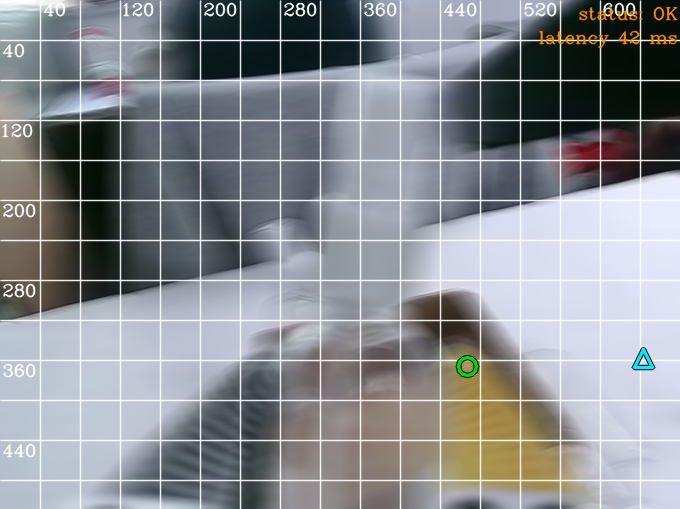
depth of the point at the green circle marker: 13.4 cm
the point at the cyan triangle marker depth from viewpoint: 35.0 cm
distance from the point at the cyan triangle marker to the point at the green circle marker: 28.7 cm
